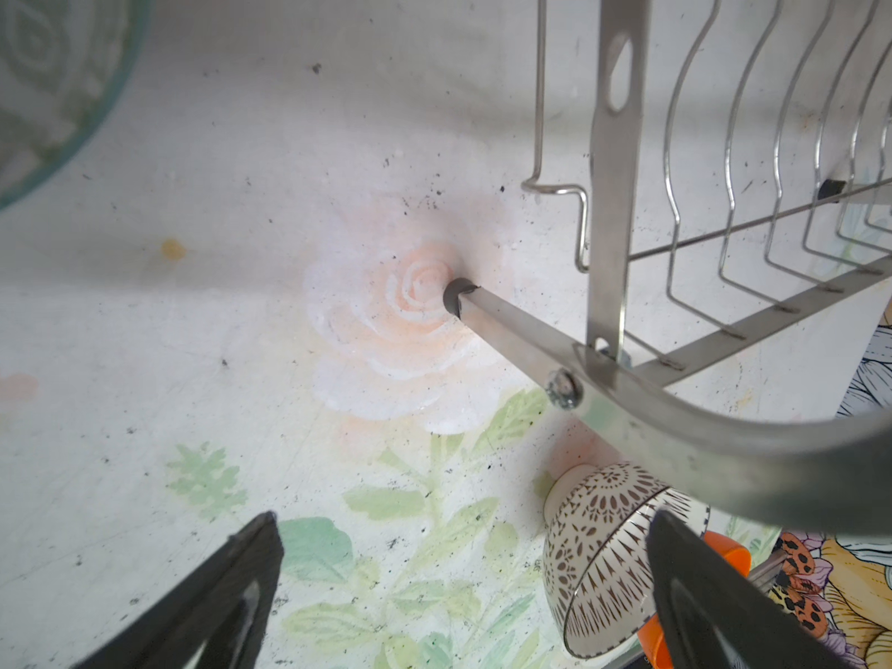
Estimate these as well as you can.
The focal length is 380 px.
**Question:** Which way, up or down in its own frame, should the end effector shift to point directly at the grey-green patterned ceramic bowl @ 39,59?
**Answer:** You'd move up.

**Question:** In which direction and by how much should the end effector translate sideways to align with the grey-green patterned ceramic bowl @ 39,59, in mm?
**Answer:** Looks like 96 mm to the left.

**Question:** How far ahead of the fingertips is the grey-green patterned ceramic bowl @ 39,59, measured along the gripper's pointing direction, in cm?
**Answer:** Looks like 4.1 cm.

